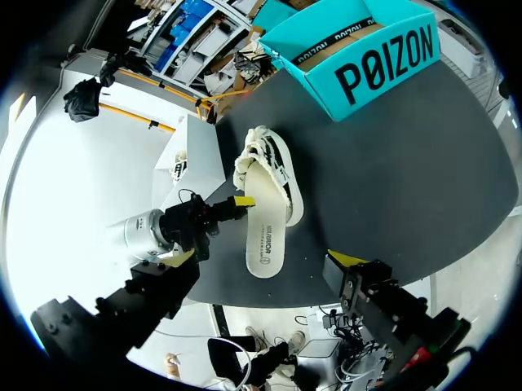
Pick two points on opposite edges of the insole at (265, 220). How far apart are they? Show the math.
Actual size ~ 6.9 cm
Edges: (248, 220), (286, 220)
Apparent size = 286 - 248 = 38 px
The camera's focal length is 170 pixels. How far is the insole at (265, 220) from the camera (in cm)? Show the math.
Distance from the camera = focal length * actual size / apparent size = 170 * 6.9 / 38 = 30.9 cm
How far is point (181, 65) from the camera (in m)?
1.488
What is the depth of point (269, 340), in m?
1.151
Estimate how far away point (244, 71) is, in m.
1.513
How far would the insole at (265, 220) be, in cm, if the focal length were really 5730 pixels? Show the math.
Distance from the camera = focal length * actual size / apparent size = 5730 * 6.9 / 38 = 1040.4 cm
